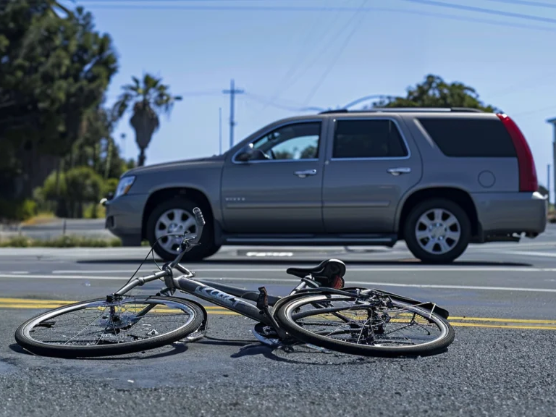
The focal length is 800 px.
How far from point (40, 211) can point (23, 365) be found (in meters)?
48.4

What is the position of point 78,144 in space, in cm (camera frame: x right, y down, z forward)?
(-1101, -354, 4474)

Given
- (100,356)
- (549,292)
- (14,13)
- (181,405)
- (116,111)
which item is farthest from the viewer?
(116,111)

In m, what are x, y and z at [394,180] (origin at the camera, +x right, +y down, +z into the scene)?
(1.44, -0.35, 9.89)

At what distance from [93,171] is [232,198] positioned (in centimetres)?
4719

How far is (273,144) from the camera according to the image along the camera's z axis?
1035 cm

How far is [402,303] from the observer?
4.48 metres

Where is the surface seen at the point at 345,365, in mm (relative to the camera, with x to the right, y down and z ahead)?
(348, 806, 4106)

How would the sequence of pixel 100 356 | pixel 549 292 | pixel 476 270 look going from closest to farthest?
pixel 100 356 < pixel 549 292 < pixel 476 270

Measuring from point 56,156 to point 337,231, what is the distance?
34.5 m

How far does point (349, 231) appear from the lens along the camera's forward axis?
10.1 m

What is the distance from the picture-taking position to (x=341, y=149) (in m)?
10.1

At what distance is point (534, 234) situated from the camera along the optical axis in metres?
10.0

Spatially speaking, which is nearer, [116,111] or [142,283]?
[142,283]

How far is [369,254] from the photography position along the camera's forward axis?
13.9m

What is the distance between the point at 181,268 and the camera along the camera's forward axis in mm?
4789

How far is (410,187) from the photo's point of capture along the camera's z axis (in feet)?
32.4

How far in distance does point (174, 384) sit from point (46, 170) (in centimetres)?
4864

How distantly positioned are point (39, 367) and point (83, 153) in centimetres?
6754

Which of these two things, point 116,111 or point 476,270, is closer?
point 476,270

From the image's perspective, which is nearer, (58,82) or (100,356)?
(100,356)

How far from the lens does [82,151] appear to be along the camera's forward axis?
66.8 metres

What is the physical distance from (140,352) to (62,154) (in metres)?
38.4
